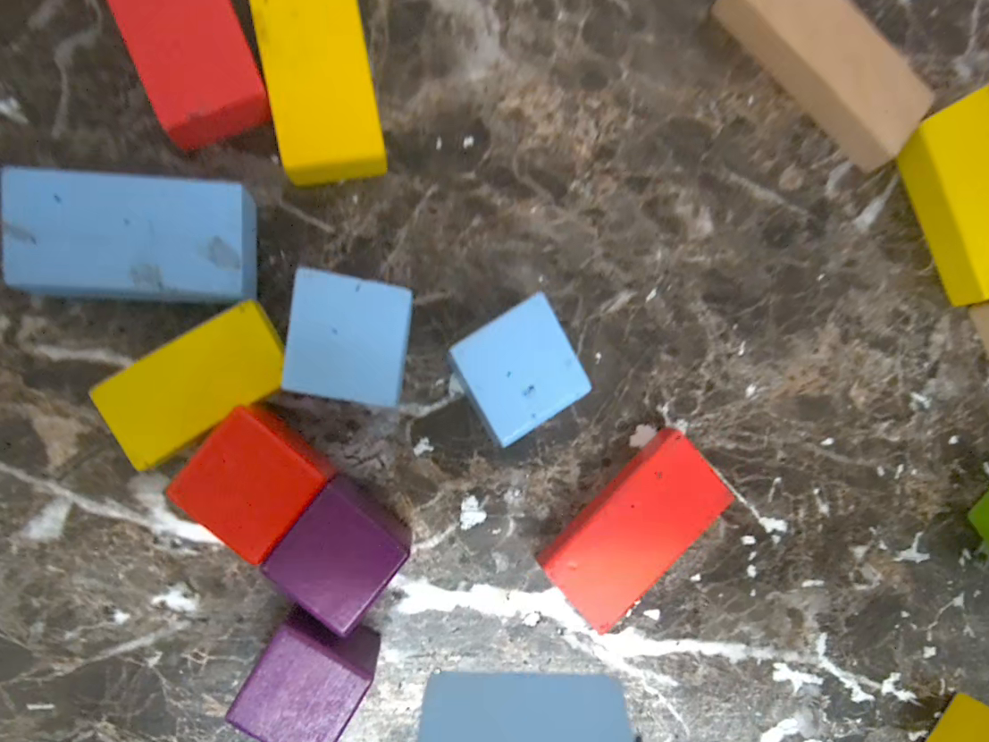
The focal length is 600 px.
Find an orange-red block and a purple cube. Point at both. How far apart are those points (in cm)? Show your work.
Orange-red block: at (666, 499), depth ≈ 19.0 cm
Purple cube: at (309, 682), depth ≈ 16.2 cm
Offset across the image ≈ 11.2 cm
Depth offset = 19.0 − 16.2 = 2.8 cm
Straight-line distance = √(offset across the image² + depth offset²) = √(11.2² + 2.8²) = 11.5 cm
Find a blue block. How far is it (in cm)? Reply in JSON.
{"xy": [101, 235], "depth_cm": 16.0}
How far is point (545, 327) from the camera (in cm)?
16.5
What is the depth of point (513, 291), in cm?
19.3
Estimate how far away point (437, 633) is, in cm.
19.6
